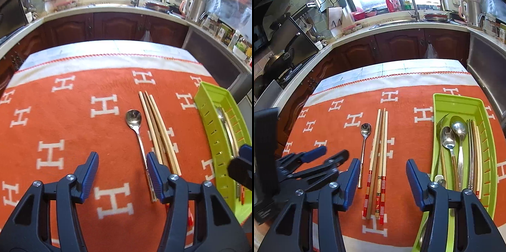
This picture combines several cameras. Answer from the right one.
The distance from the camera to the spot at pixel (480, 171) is 15.4cm.
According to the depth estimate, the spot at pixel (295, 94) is 52.3cm from the camera.
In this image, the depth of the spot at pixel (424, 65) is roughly 40.8cm.
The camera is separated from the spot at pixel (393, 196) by 19.1cm.
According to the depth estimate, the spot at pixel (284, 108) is 43.9cm from the camera.
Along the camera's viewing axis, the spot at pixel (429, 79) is 35.0cm out.
